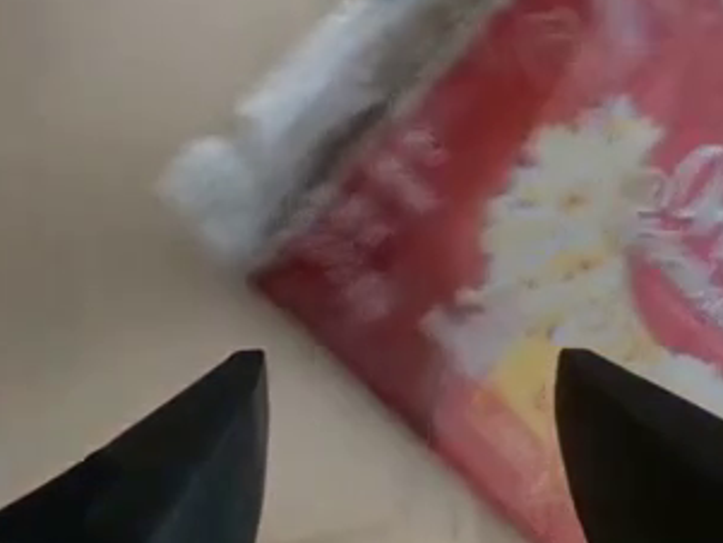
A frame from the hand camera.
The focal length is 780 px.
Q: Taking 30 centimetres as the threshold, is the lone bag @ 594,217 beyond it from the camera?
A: Nope
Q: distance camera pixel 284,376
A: 13.9 centimetres
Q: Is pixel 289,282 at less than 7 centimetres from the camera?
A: Nope
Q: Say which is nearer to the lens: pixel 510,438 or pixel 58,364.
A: Pixel 58,364
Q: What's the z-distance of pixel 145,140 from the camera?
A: 11.7 centimetres
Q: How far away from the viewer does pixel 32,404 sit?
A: 11.6 centimetres
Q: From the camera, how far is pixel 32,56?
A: 10.6 centimetres
